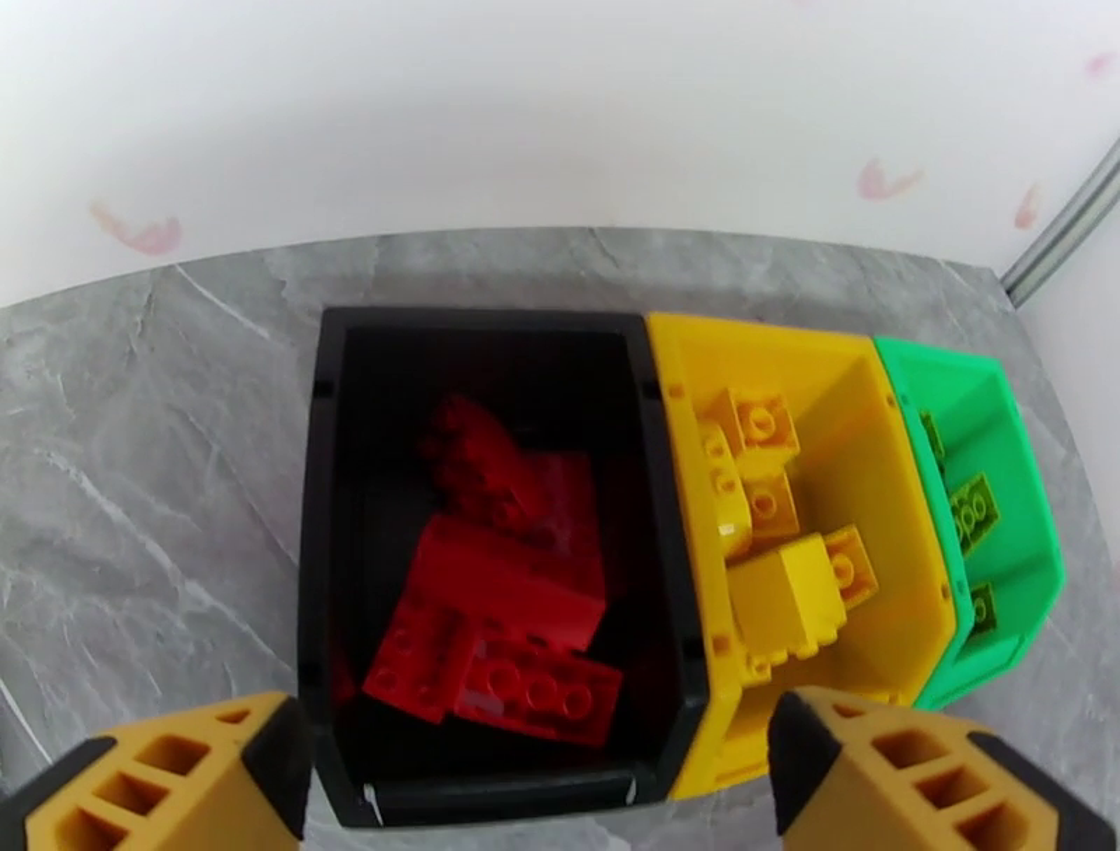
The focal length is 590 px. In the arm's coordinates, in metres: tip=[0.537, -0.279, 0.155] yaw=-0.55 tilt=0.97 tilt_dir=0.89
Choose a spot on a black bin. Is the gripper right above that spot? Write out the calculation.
Black bin: at (325, 559)
Spot straight below the gripper: (491, 723)
Gap right in the image ≈ -0.054 m
Gap up in the image ≈ 0.044 m
Image right, in the arm's axes = (cos(yaw), sin(yaw)) = (cos(-0.55), sin(-0.55)) = (0.853, -0.523)
Image up, in the arm's axes = (-sin(yaw), cos(yaw)) = (0.523, 0.853)
Move = gap right · image right + gap up · image up = -0.054 · (0.853, -0.523) + 0.044 · (0.523, 0.853) = (-0.023, 0.066) m
New position = tip + move = (0.537, -0.279) + (-0.023, 0.066) = (0.514, -0.213) m
Length of the move = √((-0.023)² + 0.066²) = 0.070 m
Lined up (within 0.02 m)? 0.070 ≥ 0.02, so no
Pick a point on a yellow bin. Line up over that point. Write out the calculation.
Yellow bin: at (675, 420)
Spot straight below the gripper: (491, 723)
Gap right in the image ≈ 0.055 m
Gap up in the image ≈ 0.099 m
Image right, in the arm's axes = (cos(yaw), sin(yaw)) = (cos(-0.55), sin(-0.55)) = (0.853, -0.523)
Image up, in the arm's axes = (-sin(yaw), cos(yaw)) = (0.523, 0.853)
Move = gap right · image right + gap up · image up = 0.055 · (0.853, -0.523) + 0.099 · (0.523, 0.853) = (0.099, 0.056) m
New position = tip + move = (0.537, -0.279) + (0.099, 0.056) = (0.636, -0.223) m
Length of the move = √(0.099² + 0.056²) = 0.114 m
Lined up to begin with (within 0.02 m)? 0.114 ≥ 0.02, so no
